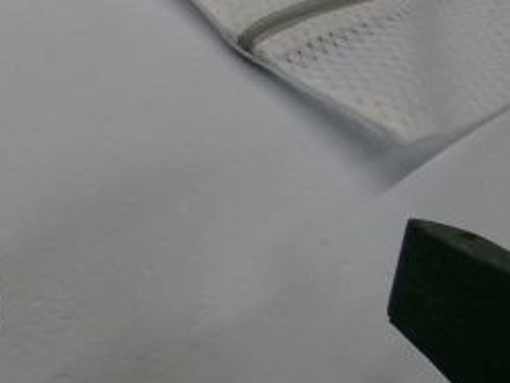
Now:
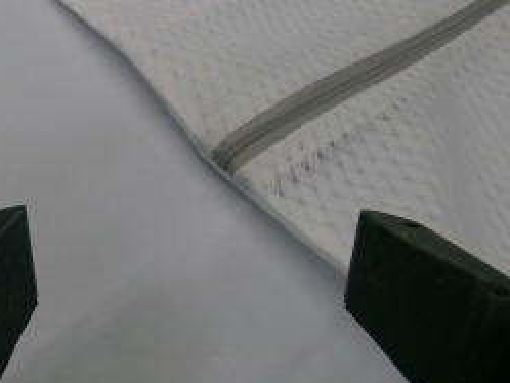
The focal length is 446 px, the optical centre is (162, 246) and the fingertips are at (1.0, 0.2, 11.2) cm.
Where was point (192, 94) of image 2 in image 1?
[224, 2]
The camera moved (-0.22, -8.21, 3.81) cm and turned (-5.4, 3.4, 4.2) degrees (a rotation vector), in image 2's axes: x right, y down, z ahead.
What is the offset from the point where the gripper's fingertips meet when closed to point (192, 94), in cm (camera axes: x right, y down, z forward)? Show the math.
Same point in image 1: (224, 2)
Lens distortion: small
Without the rotation = (224, 2) rotated by (5.4, -3.4, -4.2) degrees = (180, -57)
Parallax in y = -57 - 94 = -151 px
Pixels from centre = -57 - 246 = -303 px
Depth = (focal length × move down - pixels from centre × move ahead) / parallax = (446 × (-8.21) - (-303) × 3.81) / (-151) = (-3661.66 - (-1154.43)) / (-151) = -2507.23 / (-151) = 16.6 cm
Right of the camera = (x - centre x) × depth / focal length = (192 - 162) × 16.6 / 446 = 1.1 cm
Down from the camera = (y - centre y) × depth / focal length = (94 - 246) × 16.6 / 446 = -5.7 cm
From the fingertips = (right, down, depth) - fingertips = (1.1, -5.7, 16.6) - (1.0, 0.2, 11.2) = (0.1, -5.9, 5.4) cm
Would the fingertips close on that exact spot? no
